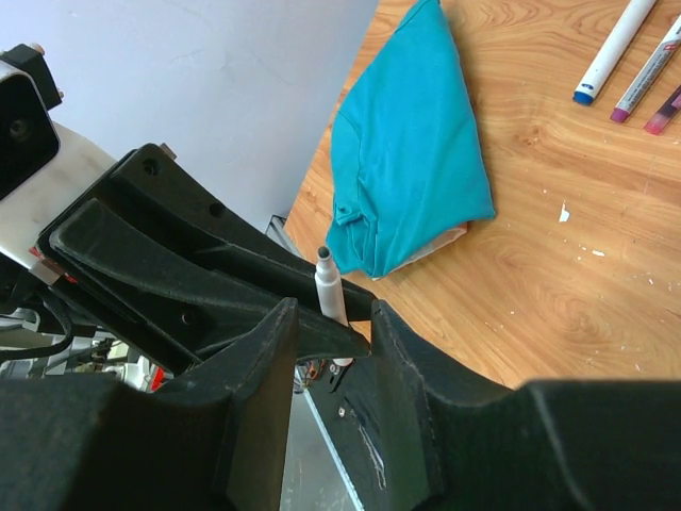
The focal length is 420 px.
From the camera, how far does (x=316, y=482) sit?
19.84 inches

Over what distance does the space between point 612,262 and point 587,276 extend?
0.061 ft

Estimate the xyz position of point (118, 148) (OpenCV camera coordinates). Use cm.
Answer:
(-35.0, -16.7, 65.8)

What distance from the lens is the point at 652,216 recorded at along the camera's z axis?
266 mm

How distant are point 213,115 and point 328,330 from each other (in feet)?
2.063

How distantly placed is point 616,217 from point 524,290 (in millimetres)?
84

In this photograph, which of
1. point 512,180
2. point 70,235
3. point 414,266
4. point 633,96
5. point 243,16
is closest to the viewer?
point 70,235

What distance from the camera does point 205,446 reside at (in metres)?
0.052

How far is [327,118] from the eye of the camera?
0.766 m

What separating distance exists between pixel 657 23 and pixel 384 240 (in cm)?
27.9

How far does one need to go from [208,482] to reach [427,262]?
0.390 m

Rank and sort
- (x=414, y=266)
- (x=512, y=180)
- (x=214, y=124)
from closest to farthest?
1. (x=512, y=180)
2. (x=414, y=266)
3. (x=214, y=124)

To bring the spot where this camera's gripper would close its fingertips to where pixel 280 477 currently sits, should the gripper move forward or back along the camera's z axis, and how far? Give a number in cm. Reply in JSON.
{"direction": "back", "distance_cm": 4.2}

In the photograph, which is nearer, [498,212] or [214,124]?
[498,212]

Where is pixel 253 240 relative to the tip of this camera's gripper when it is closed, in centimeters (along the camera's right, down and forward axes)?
(-2.8, -2.5, 2.4)

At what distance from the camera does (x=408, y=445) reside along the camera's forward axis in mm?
72

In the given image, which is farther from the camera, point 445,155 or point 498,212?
point 445,155

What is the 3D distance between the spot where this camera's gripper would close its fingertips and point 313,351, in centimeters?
2.9

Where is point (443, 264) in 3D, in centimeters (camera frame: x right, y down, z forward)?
(10.5, 1.2, 41.1)

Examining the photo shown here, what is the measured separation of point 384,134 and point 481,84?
0.123m

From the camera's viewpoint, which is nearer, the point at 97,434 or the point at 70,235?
the point at 97,434

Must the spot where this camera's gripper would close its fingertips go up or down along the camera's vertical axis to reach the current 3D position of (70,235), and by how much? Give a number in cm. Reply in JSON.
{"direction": "up", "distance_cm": 2.6}

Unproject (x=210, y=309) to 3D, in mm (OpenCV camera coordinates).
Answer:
(-55, 24, 179)

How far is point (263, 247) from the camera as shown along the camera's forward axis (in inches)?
6.73

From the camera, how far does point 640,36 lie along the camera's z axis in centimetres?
30.0

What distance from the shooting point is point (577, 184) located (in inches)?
12.35

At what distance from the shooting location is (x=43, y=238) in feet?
0.503
